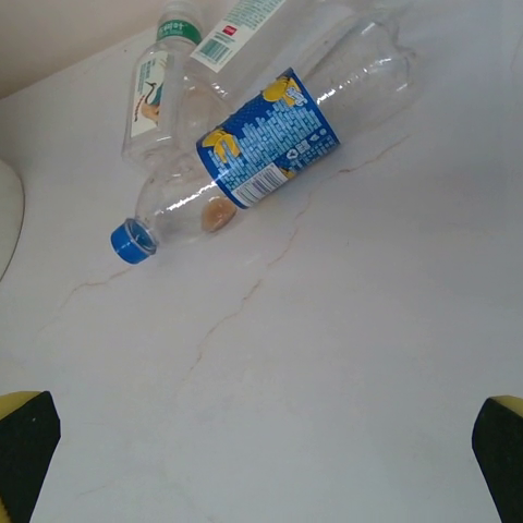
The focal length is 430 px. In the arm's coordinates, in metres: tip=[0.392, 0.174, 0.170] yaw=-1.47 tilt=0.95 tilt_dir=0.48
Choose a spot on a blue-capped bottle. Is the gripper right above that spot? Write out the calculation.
Blue-capped bottle: at (350, 84)
Spot straight below the gripper: (404, 428)
Gap right in the picture ≈ 0.000 m
Gap up in the picture ≈ 0.193 m
Picture right, in the arm's axes = (cos(yaw), sin(yaw)) = (cos(-1.47), sin(-1.47)) = (0.101, -0.995)
Picture up, in the arm's axes = (-sin(yaw), cos(yaw)) = (0.995, 0.101)
Move = gap right × picture right + gap up × picture up = 0.000 × (0.101, -0.995) + 0.193 × (0.995, 0.101) = (0.192, 0.019) m
Goal = tip + move = (0.392, 0.174) + (0.192, 0.019) = (0.584, 0.193) m
Length of the move = √(0.192² + 0.019²) = 0.193 m
Lined up (within 0.02 m)? 0.193 ≥ 0.02, so no
